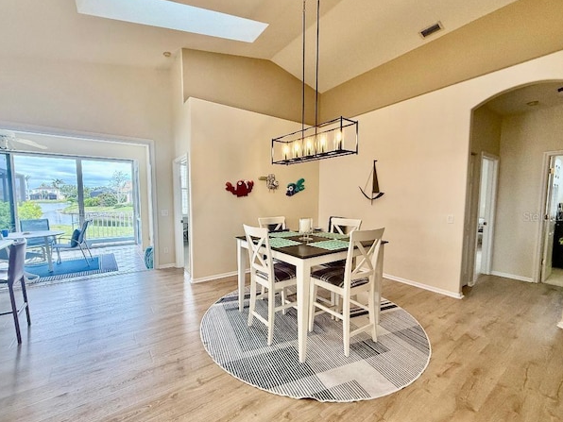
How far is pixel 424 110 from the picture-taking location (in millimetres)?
3833

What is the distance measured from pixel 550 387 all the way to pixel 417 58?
4078 mm

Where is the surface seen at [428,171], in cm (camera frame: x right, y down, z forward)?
(211, -57, 383)

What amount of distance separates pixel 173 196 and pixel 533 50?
17.9 feet

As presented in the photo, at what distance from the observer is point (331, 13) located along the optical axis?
11.7ft

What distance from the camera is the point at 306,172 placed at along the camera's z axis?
5286mm

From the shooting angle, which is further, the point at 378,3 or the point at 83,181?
the point at 83,181

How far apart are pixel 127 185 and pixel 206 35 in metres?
5.34

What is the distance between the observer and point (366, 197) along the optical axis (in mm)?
4626

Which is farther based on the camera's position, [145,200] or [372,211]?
[145,200]

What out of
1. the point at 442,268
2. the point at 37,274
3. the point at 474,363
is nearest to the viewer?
the point at 474,363

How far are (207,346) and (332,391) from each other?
116 centimetres

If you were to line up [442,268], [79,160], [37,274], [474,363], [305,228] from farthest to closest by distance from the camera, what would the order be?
[79,160], [37,274], [442,268], [305,228], [474,363]

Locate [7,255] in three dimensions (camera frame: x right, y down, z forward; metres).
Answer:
(-4.40, 0.71, 4.00)

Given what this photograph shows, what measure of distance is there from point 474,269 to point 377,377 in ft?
10.3

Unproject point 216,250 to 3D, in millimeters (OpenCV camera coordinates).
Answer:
(-1071, 656, 4209)

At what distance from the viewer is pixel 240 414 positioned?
64.6 inches

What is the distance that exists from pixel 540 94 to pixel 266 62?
13.5ft

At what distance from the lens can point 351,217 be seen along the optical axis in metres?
4.87

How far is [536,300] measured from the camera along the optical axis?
350cm

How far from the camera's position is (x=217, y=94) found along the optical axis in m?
4.23

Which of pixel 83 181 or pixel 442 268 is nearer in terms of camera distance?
pixel 442 268

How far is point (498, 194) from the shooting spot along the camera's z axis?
15.2 ft
